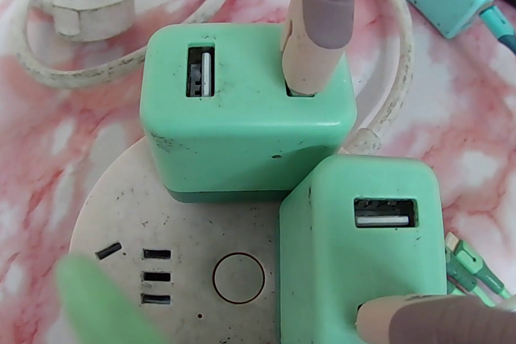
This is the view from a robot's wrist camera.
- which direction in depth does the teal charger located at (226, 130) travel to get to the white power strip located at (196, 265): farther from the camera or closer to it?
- Farther
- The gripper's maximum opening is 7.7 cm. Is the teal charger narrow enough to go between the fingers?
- Yep
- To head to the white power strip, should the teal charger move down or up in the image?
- Down
